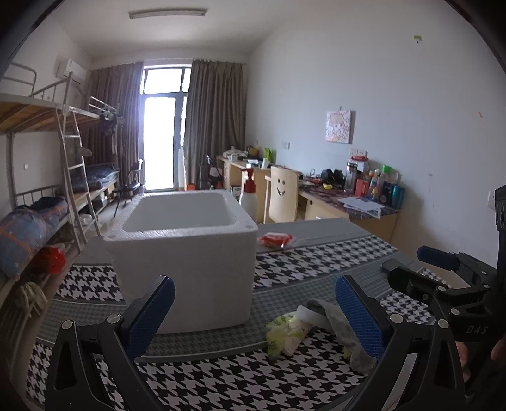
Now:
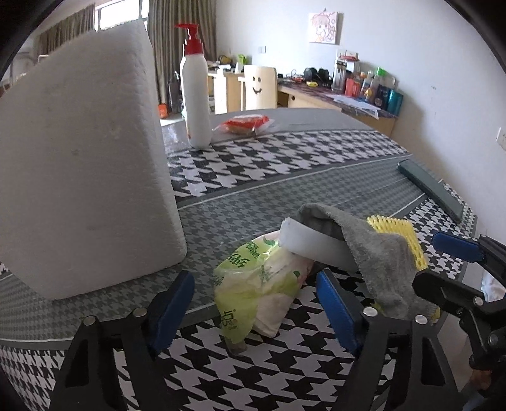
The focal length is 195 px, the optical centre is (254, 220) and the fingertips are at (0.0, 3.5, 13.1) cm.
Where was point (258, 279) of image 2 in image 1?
[286, 329]
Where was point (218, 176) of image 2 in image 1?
[260, 279]
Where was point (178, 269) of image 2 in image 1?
[242, 326]
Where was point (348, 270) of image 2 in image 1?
[329, 330]
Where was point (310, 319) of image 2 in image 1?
[309, 351]
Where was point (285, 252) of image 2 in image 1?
[298, 320]
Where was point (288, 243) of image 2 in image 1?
[300, 316]
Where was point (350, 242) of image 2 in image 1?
[328, 316]
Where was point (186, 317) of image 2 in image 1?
[249, 347]
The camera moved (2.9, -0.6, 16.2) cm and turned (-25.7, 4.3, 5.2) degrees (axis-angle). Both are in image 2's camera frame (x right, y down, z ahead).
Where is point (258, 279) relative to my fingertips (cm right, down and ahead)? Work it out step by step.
Match in image 1: (286, 329)
Lens distortion: too large to triangulate
Estimated depth: about 10.8 cm
Right of the camera = (x - centre x) * depth / focal length = (258 - 254) * 10.8 / 195 = 0.2 cm
Down from the camera = (y - centre y) * depth / focal length = (279 - 220) * 10.8 / 195 = 3.3 cm
Offset = (right, down, depth) - fingertips = (0.2, 3.3, 10.8) - (0.0, 3.5, 13.1) = (0.2, -0.2, -2.3) cm
Would the fingertips close on that exact spot? yes
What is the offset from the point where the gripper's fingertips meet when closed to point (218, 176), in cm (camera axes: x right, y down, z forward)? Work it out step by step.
Match in image 1: (260, 279)
Lens distortion: too large to triangulate
Estimated depth: about 22.3 cm
Right of the camera: about -4.3 cm
Down from the camera: about -5.1 cm
Offset = (right, down, depth) - fingertips = (-4.3, -5.1, 22.3) - (0.0, 3.5, 13.1) = (-4.3, -8.6, 9.2) cm
Would the fingertips close on that exact spot? no
